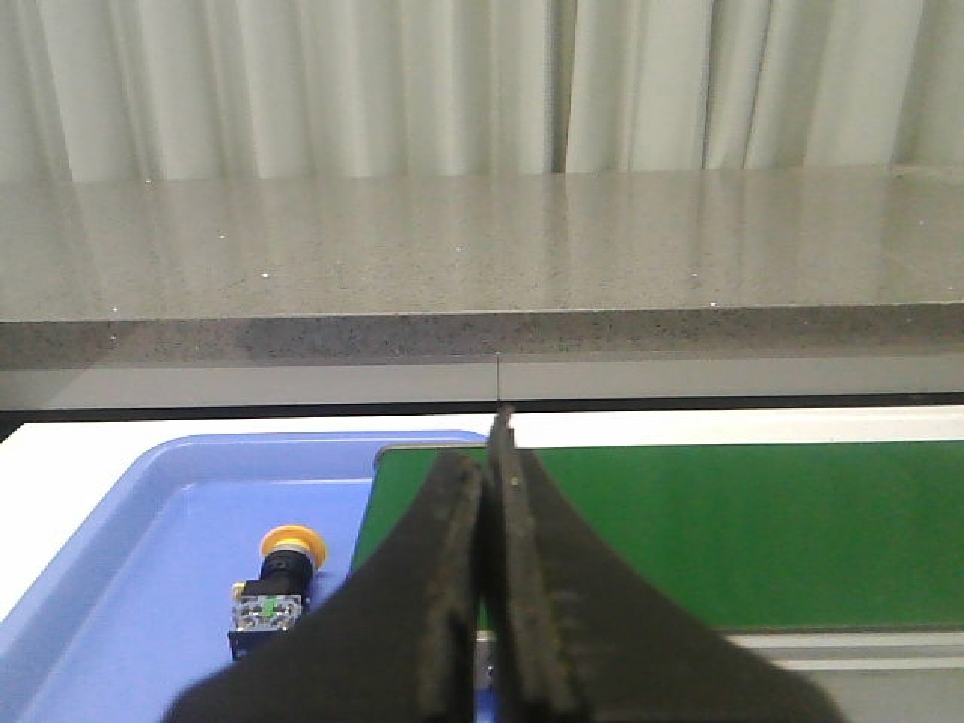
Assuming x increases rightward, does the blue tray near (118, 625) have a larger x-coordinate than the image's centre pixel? No.
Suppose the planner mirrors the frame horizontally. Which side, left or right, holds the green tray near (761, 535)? Left.
